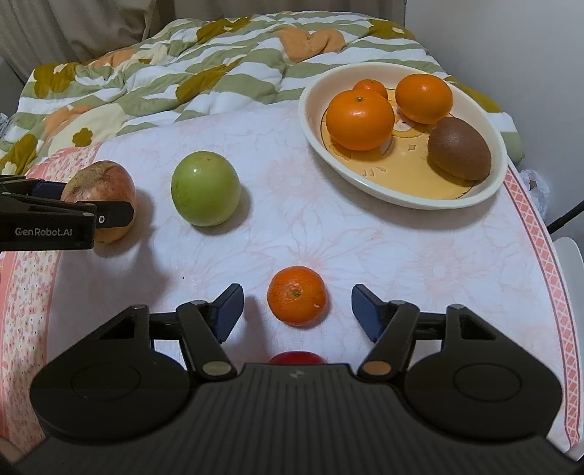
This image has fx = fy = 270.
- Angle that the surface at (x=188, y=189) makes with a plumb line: 49 degrees
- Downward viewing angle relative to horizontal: 63 degrees
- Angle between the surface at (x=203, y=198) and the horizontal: 54 degrees
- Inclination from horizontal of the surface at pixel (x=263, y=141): 0 degrees
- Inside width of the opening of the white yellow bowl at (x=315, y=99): 18.9 cm
